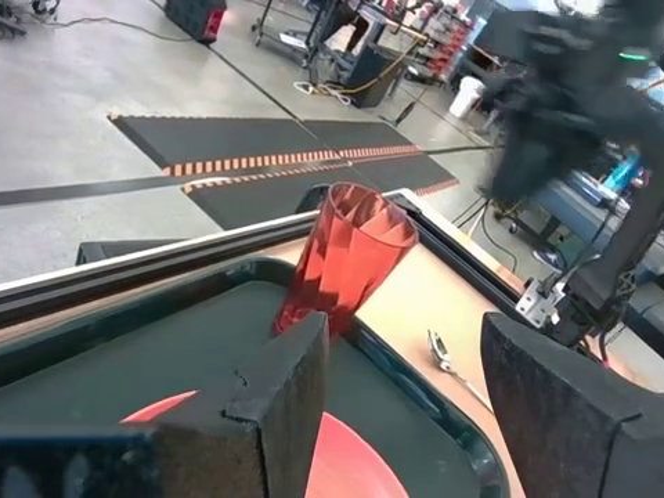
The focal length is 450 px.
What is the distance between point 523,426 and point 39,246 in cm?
165.1

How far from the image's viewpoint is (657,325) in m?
0.841

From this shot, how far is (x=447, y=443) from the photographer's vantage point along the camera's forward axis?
454mm

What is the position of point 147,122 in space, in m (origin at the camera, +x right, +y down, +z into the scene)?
(-0.899, -0.619, 2.259)

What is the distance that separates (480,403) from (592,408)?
0.527 metres

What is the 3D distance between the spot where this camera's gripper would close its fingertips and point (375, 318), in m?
0.476

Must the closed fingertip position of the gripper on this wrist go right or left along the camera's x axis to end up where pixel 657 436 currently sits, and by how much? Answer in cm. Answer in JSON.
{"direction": "right", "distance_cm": 2.0}

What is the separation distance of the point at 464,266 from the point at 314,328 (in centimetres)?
71.8

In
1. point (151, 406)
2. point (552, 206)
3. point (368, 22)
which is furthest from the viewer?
point (368, 22)

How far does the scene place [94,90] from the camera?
7.553ft

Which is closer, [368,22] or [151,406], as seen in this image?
[151,406]

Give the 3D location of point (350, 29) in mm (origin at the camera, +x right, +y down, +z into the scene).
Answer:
(163, -1862, 3807)

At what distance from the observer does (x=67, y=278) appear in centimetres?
40.1

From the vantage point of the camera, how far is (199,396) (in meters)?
0.065

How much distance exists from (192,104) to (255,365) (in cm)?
282.5

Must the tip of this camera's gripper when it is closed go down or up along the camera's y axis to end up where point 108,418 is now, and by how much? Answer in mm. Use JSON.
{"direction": "down", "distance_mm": 108}

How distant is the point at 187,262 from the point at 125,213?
4.568 feet

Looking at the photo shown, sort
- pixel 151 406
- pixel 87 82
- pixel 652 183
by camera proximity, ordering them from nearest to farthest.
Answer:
pixel 151 406 → pixel 652 183 → pixel 87 82

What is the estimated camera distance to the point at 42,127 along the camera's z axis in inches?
74.59

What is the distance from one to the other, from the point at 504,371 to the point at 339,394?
38.8 cm

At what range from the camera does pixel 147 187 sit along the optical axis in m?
1.906

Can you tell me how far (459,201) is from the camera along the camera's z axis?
335.0cm

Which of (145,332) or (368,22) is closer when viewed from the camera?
(145,332)

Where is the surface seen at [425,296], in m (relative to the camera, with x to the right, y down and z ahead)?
(0.143, 0.073, 0.673)

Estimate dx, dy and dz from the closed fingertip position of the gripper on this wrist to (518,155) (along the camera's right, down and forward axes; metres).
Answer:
(0.133, -0.096, 0.245)

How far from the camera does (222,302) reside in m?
0.490

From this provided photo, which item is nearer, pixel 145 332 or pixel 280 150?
pixel 145 332
